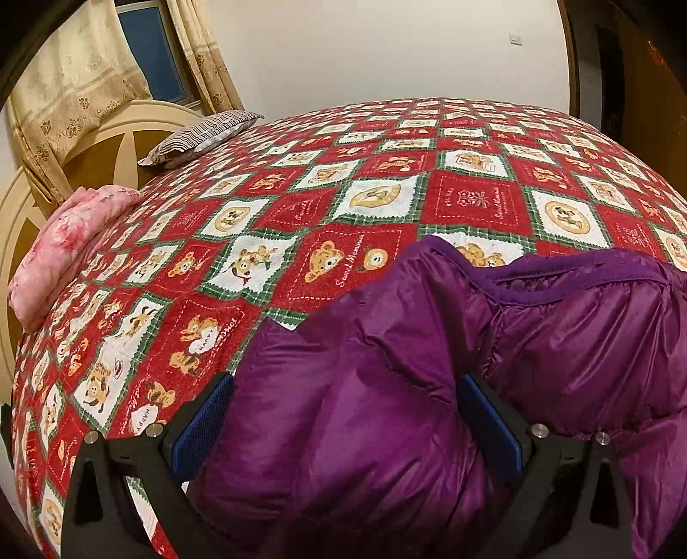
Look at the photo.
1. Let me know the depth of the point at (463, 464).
Around 74 mm.
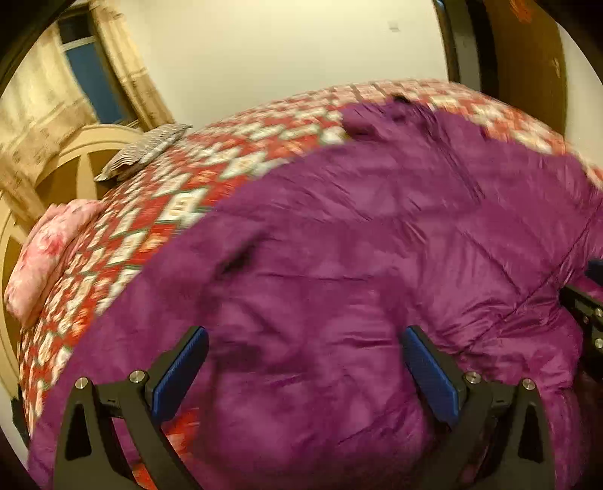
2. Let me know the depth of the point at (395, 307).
Around 128 mm.
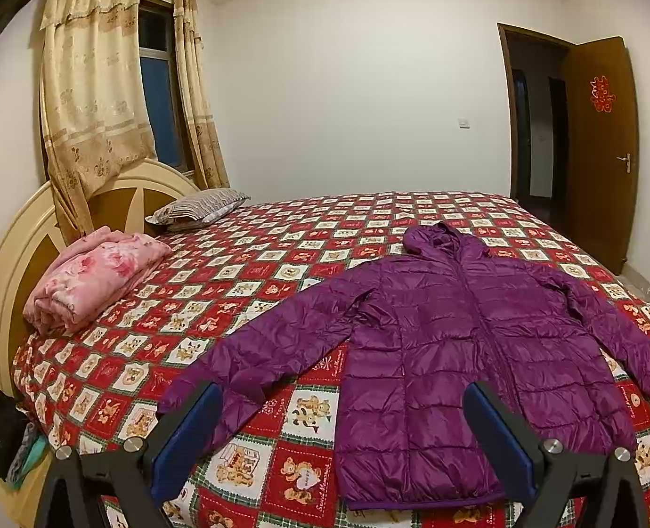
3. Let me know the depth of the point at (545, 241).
Around 745 mm.
